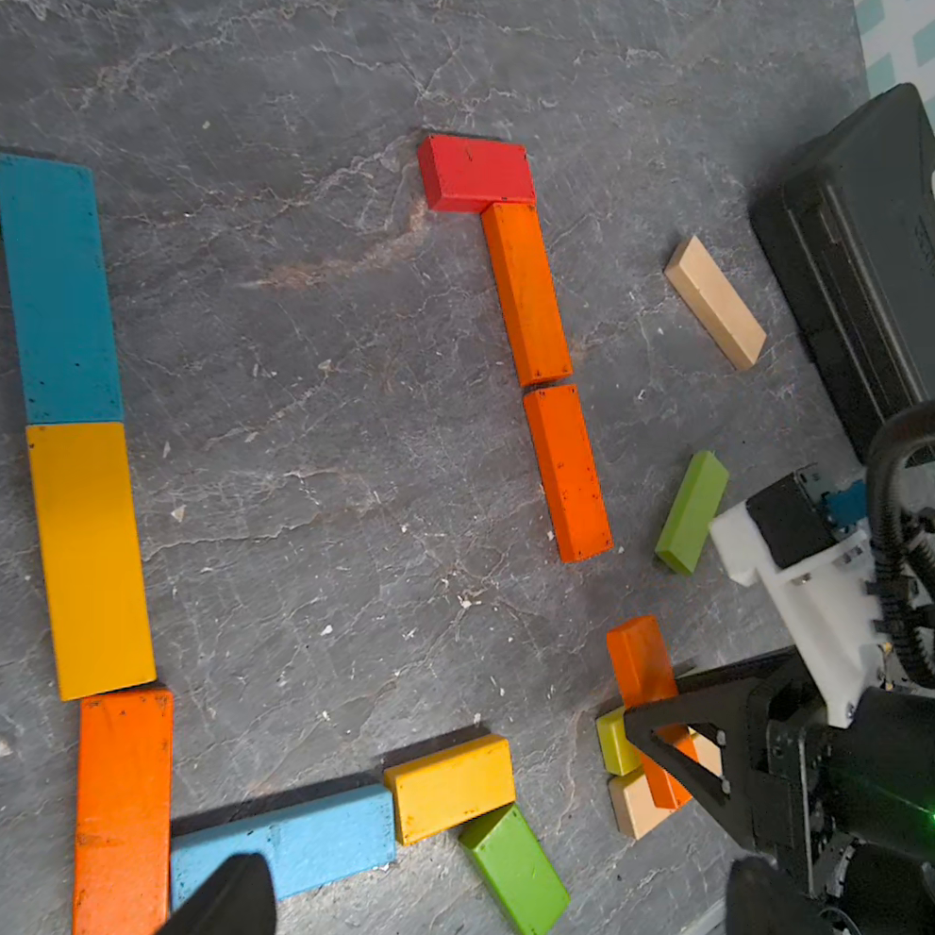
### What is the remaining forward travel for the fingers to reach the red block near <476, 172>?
About 31.0 cm.

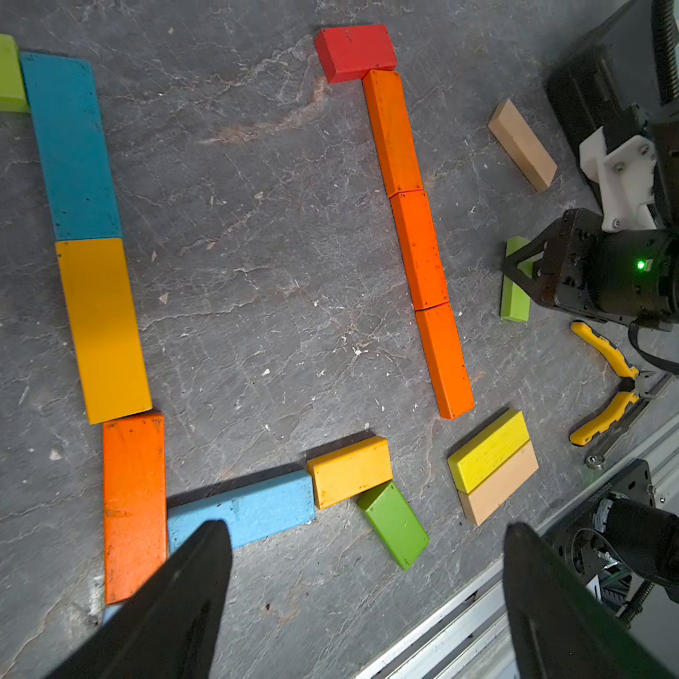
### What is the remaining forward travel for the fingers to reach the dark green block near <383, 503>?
About 13.2 cm.

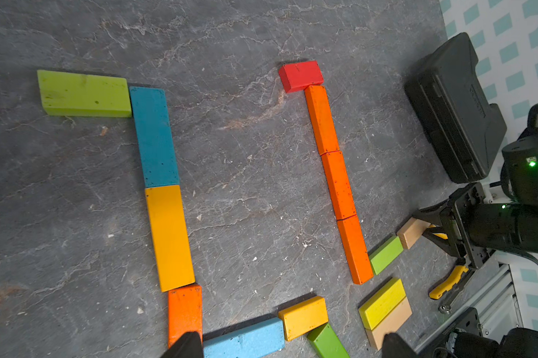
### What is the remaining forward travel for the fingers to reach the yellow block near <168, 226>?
About 13.4 cm.

